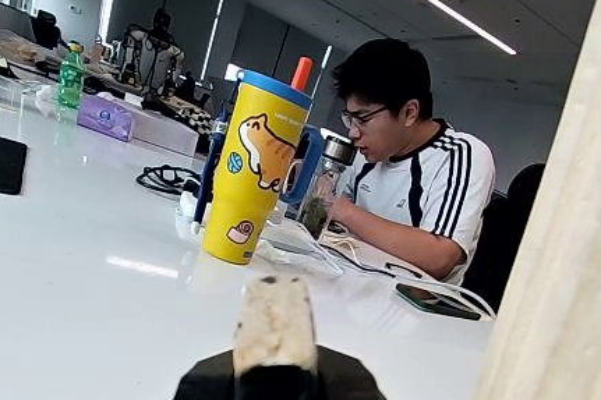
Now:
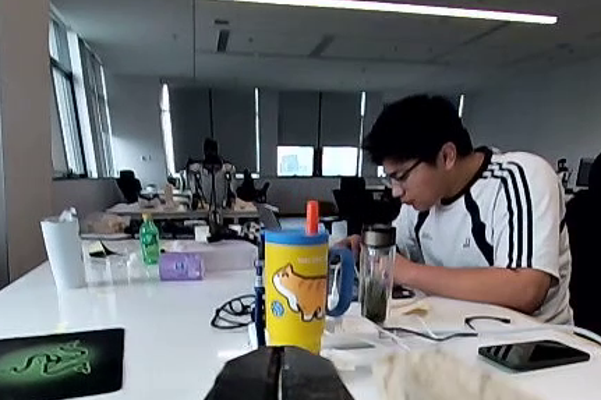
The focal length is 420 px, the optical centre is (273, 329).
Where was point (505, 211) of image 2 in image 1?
[445, 181]
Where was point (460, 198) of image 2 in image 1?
[408, 159]
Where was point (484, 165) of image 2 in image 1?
[437, 135]
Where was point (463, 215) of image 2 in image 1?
[406, 175]
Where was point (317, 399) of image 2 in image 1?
on the gripper
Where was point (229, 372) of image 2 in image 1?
on the gripper
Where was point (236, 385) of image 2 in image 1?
on the gripper
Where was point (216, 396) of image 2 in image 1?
on the gripper
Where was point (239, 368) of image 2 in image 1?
on the gripper
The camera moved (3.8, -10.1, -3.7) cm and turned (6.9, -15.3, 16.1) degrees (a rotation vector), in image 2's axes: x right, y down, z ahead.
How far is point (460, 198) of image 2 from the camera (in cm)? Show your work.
Same point in image 1: (408, 159)
Lens distortion: small
Without the rotation = (408, 159) rotated by (-6.9, 15.3, -16.1) degrees = (482, 151)
Shift in y = 151 - 198 = -47 px
Pixels from centre = 151 - 329 = -178 px
Depth = (focal length * move down - pixels from centre * move ahead) / shift = (420 * (-10.1) - (-178) * (-3.7)) / (-47) = (-4242 - 658.6) / (-47) = -4900.6 / (-47) = 104.3 cm
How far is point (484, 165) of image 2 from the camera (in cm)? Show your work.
Same point in image 1: (437, 135)
Lens distortion: small
Without the rotation = (437, 135) rotated by (-6.9, 15.3, -16.1) degrees = (506, 116)
Shift in y = 116 - 165 = -49 px
Pixels from centre = 116 - 329 = -213 px
Depth = (focal length * move down - pixels from centre * move ahead) / shift = (420 * (-10.1) - (-213) * (-3.7)) / (-49) = (-4242 - 788.1) / (-49) = -5030.1 / (-49) = 102.7 cm
